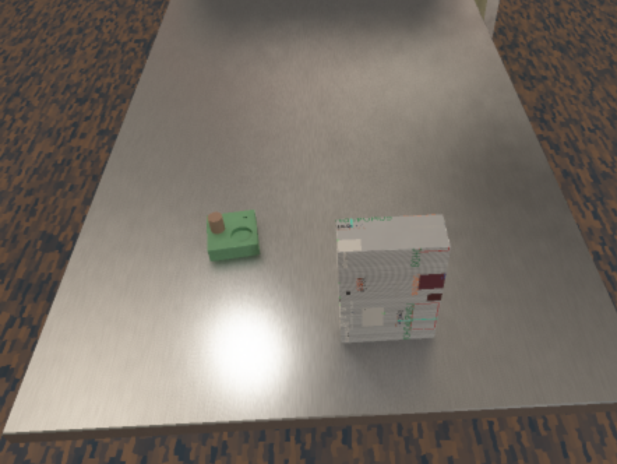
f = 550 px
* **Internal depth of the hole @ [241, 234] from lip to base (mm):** 8 mm
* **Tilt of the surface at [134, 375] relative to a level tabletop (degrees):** 0 deg
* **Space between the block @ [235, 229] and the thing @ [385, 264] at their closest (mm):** 181 mm
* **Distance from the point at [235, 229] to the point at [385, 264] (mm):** 351 mm
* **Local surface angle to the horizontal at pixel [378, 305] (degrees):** 90 deg
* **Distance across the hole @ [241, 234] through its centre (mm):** 36 mm
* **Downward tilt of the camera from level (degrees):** 45 deg
